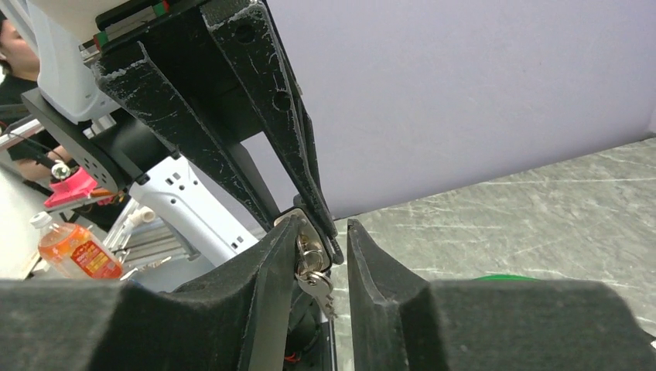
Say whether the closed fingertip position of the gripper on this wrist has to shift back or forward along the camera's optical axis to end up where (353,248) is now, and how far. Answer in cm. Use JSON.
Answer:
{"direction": "back", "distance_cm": 4.4}

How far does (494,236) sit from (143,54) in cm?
58.5

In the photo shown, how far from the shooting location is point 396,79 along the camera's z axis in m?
0.596

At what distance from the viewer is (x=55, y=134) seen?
0.354 metres

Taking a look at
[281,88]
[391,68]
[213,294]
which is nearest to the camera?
[213,294]

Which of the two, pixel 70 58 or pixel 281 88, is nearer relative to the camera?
pixel 281 88

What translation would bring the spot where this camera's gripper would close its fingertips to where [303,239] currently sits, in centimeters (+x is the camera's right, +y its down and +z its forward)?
(-0.8, 0.7, 0.7)

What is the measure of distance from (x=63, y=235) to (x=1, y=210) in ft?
8.082

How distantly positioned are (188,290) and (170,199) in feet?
1.119

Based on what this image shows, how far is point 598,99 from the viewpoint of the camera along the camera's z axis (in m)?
0.651

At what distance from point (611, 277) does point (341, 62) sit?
515 millimetres

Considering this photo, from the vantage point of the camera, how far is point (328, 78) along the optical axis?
0.585 metres

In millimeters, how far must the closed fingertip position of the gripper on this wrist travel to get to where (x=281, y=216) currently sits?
28

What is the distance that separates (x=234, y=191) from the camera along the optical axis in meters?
0.160

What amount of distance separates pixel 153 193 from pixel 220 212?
7.6 cm

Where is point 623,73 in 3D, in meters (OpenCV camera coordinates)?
(0.545, -0.208, 0.626)

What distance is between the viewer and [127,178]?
1.184ft

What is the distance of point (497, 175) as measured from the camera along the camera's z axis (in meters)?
0.730

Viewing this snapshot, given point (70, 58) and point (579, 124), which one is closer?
point (70, 58)

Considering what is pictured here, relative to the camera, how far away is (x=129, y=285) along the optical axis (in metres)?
0.034

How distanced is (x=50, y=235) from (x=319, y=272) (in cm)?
75.6

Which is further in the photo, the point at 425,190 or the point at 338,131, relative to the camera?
the point at 425,190

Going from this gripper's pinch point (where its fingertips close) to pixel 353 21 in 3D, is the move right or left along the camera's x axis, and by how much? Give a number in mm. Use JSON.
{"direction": "right", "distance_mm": 38}

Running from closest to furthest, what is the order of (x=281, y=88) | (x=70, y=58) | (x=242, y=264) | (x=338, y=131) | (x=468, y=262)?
(x=242, y=264)
(x=281, y=88)
(x=70, y=58)
(x=468, y=262)
(x=338, y=131)

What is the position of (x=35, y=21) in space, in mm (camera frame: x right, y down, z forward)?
(-239, -131, 267)

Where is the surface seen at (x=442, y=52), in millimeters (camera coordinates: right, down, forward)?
(186, -227, 575)

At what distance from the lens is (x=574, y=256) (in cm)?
50.2
